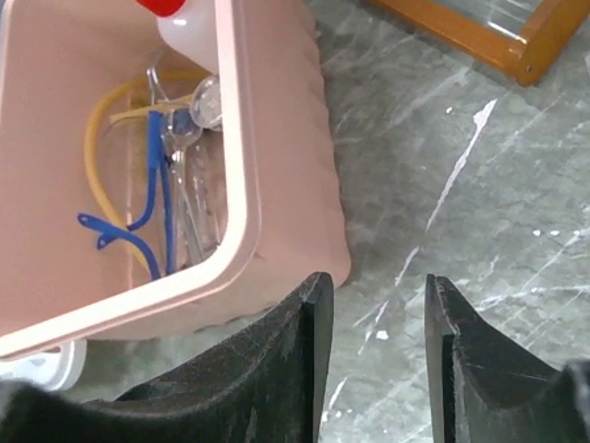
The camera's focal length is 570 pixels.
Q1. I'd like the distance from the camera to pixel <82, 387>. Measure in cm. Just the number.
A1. 53.6

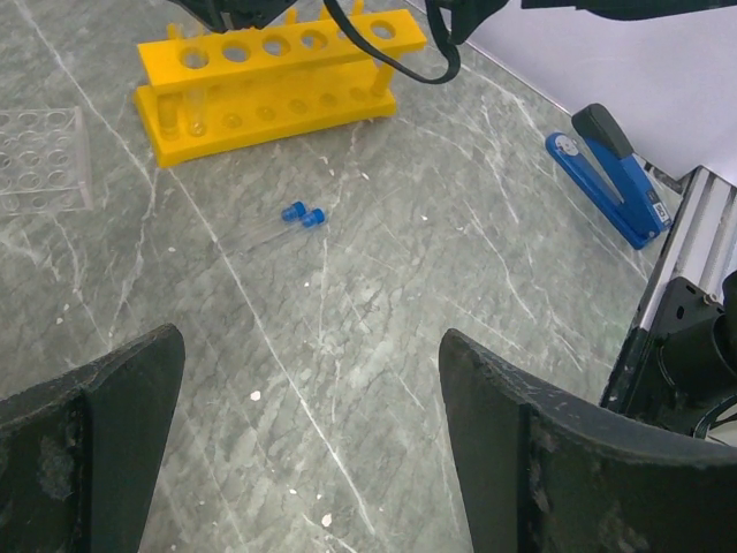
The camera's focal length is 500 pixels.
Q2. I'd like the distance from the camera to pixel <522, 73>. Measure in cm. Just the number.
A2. 65.9

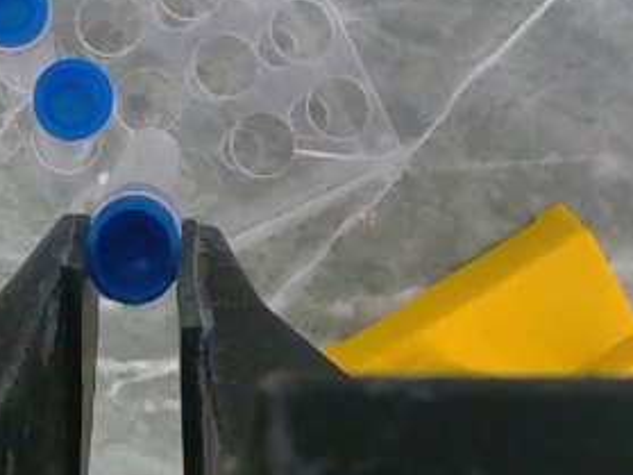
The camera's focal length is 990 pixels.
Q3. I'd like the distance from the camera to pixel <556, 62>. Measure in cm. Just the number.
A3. 26.8

